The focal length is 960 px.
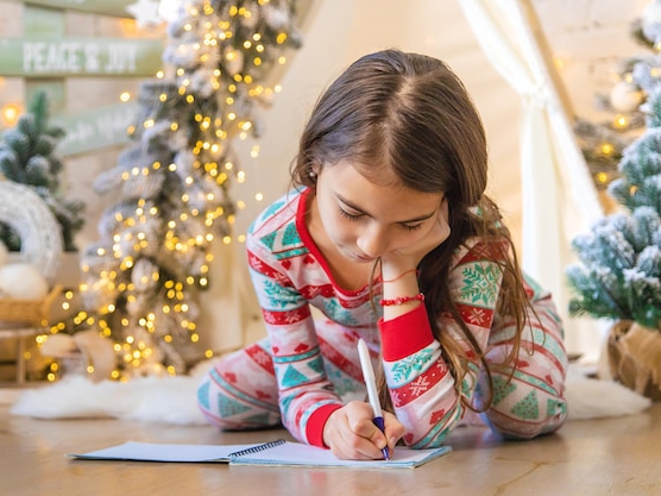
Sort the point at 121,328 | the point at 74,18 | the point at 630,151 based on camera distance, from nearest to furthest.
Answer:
1. the point at 630,151
2. the point at 121,328
3. the point at 74,18

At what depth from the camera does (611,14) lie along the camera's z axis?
3.13m

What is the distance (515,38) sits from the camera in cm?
271

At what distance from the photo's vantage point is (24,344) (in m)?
2.39

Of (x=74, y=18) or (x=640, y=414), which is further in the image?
(x=74, y=18)

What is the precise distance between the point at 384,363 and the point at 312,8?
1820 mm

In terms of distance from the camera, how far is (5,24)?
9.17 feet

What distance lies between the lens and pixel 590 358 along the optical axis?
2590 millimetres

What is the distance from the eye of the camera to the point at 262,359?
1.49 m

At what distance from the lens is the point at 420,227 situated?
3.45 feet

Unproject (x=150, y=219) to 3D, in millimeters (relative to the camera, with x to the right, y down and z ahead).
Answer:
(-447, -71, 2385)

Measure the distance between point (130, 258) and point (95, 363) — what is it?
0.95 ft

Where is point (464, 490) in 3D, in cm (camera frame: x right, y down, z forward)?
(13, 23, 93)

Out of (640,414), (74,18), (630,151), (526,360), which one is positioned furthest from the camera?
(74,18)

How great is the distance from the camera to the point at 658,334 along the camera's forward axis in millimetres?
1897

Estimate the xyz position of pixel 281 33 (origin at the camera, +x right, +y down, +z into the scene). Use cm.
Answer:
(-13, -55, 248)

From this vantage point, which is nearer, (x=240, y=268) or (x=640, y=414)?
(x=640, y=414)

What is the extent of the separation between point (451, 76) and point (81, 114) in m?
1.95

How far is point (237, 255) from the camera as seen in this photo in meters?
2.79

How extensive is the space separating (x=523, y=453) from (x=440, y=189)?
38cm

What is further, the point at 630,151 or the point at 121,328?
the point at 121,328

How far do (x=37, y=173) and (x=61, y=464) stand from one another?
1533 mm

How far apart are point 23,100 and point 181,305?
85 centimetres
